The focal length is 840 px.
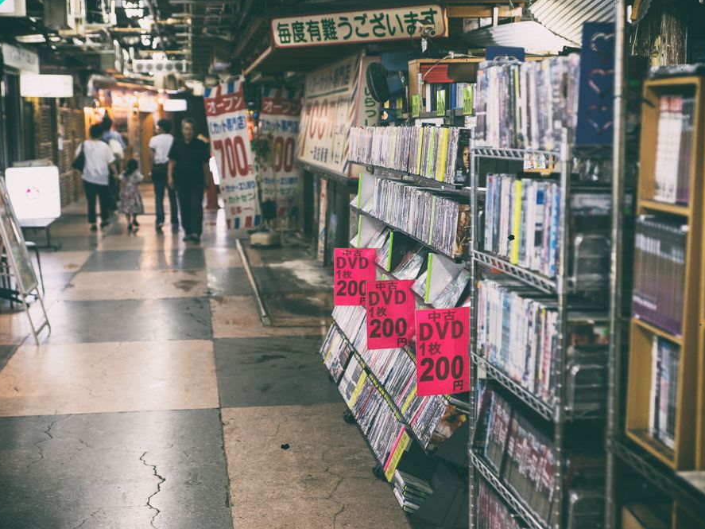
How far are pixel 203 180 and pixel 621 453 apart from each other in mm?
12682

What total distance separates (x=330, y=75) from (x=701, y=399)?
907 centimetres

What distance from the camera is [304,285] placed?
10.8 meters

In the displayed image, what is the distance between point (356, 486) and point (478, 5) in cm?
533

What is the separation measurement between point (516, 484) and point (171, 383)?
4189 mm

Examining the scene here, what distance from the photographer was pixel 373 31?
843 centimetres

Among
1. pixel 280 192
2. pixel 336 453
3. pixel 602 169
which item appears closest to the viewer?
pixel 602 169

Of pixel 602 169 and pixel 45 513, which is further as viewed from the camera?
pixel 45 513

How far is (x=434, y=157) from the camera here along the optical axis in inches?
187

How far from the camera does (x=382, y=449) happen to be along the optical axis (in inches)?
199

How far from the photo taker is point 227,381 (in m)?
7.01

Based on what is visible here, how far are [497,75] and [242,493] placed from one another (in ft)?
9.42

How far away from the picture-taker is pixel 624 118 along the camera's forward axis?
271cm

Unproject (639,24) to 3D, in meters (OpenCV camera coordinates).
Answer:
(2.01, -1.68, 5.91)

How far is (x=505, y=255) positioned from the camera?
3.39m

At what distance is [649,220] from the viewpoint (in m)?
2.67

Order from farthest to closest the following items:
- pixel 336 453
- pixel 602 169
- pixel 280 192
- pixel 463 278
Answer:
pixel 280 192 → pixel 336 453 → pixel 463 278 → pixel 602 169

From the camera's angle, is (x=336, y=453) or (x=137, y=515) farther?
(x=336, y=453)

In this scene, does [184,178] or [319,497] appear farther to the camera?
[184,178]

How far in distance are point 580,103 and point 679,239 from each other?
0.58 metres

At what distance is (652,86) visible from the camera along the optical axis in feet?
8.70

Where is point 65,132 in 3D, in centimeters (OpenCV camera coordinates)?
(-816, -375, 2378)

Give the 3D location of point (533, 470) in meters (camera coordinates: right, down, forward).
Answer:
(0.69, 0.78, 3.19)
